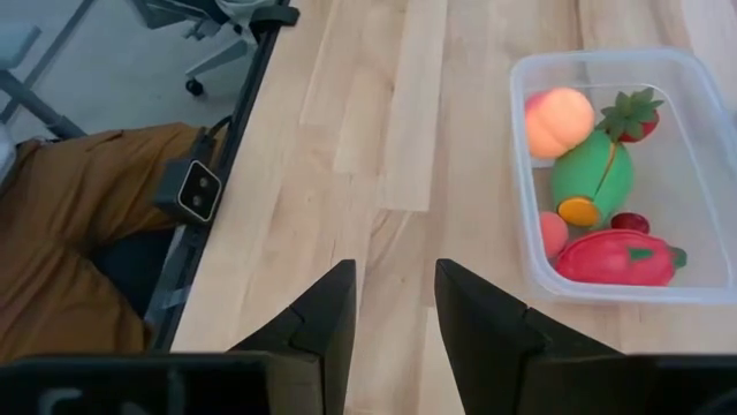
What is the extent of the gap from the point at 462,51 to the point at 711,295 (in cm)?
29.9

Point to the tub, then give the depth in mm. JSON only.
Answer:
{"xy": [681, 208], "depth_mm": 245}

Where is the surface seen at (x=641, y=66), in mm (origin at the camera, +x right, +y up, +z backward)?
(188, 99, -253)

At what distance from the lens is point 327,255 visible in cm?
31.1

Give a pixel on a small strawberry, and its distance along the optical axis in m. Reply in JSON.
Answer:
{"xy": [636, 113], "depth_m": 0.263}

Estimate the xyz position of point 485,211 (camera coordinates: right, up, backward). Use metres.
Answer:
(0.097, -0.001, -0.308)

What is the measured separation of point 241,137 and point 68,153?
0.290m

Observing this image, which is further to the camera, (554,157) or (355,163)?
(355,163)

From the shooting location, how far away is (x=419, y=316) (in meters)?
0.280

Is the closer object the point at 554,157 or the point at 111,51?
the point at 554,157

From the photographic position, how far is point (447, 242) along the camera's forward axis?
0.988ft

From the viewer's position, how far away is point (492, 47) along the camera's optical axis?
15.05 inches

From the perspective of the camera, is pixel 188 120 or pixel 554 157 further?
pixel 188 120

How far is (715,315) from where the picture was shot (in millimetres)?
253

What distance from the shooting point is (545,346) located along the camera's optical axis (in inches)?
2.37

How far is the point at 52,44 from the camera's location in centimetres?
181.0

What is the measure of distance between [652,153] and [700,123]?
0.142 feet

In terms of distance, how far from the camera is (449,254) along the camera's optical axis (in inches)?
11.70

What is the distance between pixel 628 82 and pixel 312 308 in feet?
0.964
